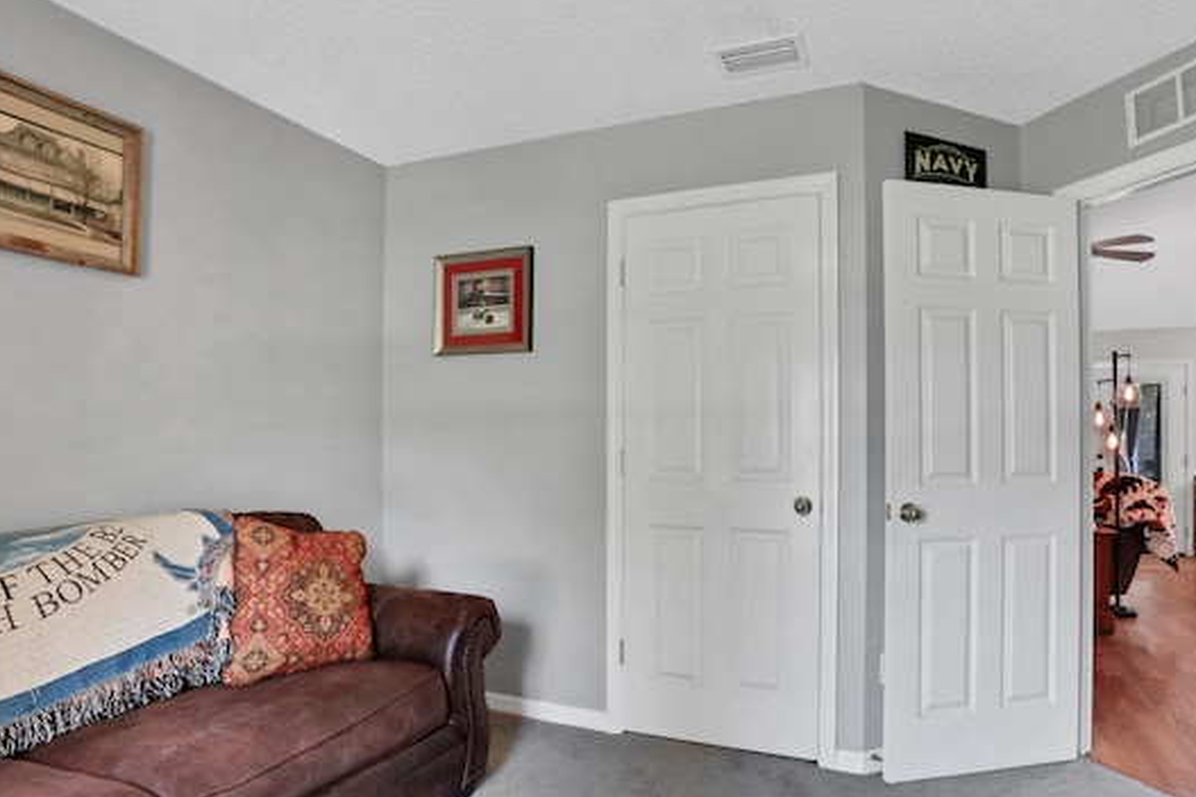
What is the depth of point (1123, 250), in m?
4.18
